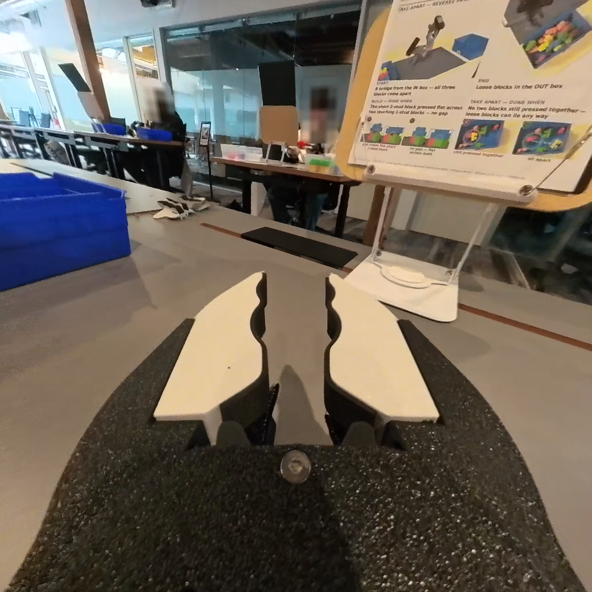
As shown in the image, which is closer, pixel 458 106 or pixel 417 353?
pixel 417 353

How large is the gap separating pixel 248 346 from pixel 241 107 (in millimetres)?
5378

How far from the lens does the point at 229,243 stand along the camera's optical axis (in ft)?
1.703

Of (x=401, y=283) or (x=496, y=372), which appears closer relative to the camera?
(x=496, y=372)

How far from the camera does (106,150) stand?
3.192 metres

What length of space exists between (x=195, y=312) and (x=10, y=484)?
188 mm

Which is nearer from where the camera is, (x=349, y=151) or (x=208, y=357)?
(x=208, y=357)

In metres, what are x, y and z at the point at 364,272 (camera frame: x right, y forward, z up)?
(0.124, 0.446, 0.042)

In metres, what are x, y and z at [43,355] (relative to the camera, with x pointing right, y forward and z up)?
(-0.230, 0.226, -0.054)

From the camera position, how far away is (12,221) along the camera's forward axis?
0.282 metres

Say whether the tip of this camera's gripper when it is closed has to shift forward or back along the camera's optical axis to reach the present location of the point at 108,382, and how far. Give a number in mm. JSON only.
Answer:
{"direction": "forward", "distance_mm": 67}

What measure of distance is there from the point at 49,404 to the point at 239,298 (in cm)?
20.0

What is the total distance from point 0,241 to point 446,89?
0.578m

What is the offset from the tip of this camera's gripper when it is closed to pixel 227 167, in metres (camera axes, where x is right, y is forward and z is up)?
(-0.579, 1.953, 1.071)

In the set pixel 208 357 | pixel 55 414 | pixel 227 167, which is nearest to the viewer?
pixel 208 357

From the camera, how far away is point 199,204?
0.711 m

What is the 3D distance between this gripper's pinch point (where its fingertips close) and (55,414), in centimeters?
20.5

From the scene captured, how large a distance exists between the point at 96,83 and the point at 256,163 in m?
4.117

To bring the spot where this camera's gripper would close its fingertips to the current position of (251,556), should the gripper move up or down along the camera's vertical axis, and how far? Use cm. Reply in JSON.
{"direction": "down", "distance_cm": 5.0}

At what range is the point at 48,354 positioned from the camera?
22.8cm

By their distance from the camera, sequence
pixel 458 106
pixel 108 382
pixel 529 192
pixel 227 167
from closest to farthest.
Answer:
pixel 108 382
pixel 529 192
pixel 458 106
pixel 227 167

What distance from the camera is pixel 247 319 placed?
0.093m

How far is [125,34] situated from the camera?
15.518 ft

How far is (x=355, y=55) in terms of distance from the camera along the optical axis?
304.7 centimetres

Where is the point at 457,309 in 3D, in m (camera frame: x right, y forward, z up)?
(0.237, 0.364, -0.019)

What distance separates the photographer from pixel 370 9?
2.875m
